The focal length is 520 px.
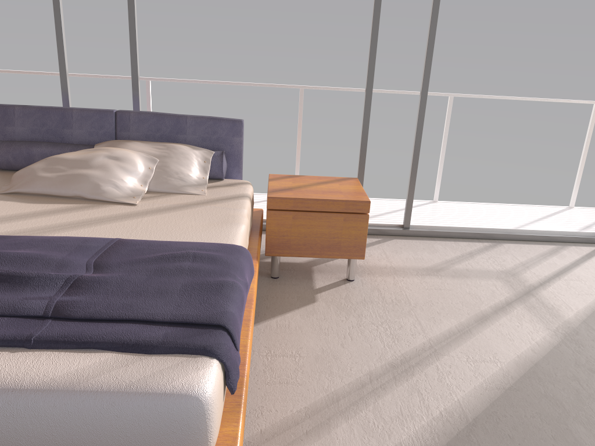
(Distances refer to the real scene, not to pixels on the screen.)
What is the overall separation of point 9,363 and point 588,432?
7.10 feet

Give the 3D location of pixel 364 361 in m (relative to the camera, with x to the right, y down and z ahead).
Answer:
(0.33, 0.68, 2.51)

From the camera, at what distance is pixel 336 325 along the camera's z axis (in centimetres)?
282

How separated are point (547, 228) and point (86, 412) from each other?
13.2 feet

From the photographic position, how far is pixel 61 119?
3.37 metres

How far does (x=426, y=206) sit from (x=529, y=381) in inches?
98.6

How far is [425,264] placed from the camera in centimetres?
368

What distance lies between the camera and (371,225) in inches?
167

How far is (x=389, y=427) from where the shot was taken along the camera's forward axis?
2089 mm

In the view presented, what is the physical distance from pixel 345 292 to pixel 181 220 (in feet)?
3.78

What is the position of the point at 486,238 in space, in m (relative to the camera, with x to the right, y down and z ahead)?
(1.54, 0.13, 4.22)

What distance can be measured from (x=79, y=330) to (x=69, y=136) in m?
2.20

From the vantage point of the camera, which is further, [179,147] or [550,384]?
[179,147]

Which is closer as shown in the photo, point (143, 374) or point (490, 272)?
point (143, 374)

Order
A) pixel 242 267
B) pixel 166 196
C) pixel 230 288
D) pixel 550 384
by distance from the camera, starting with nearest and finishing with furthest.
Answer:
pixel 230 288 → pixel 242 267 → pixel 550 384 → pixel 166 196

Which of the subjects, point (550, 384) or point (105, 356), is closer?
point (105, 356)

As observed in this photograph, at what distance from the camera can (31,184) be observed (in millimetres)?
2827

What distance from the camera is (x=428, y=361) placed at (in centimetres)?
254

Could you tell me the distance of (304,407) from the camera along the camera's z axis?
7.13 ft

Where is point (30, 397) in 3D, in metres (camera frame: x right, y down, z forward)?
(-0.70, 0.46, 1.35)

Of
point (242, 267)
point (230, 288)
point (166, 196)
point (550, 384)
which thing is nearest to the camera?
point (230, 288)

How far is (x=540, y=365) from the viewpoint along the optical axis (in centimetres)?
256

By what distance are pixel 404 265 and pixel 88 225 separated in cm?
213
